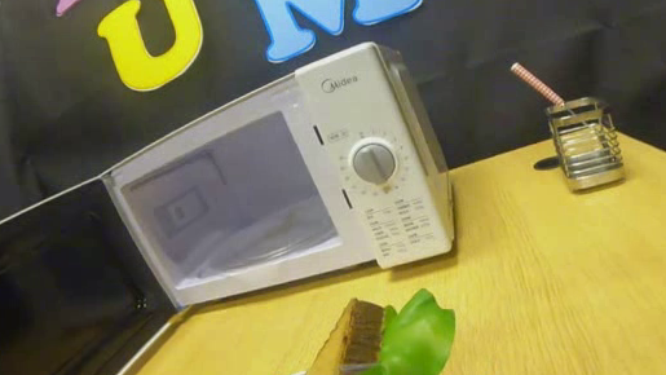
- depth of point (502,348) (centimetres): 24.5
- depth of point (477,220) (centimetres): 52.1
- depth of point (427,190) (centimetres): 39.7
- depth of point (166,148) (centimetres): 46.0
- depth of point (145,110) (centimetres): 94.6
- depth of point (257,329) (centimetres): 43.5
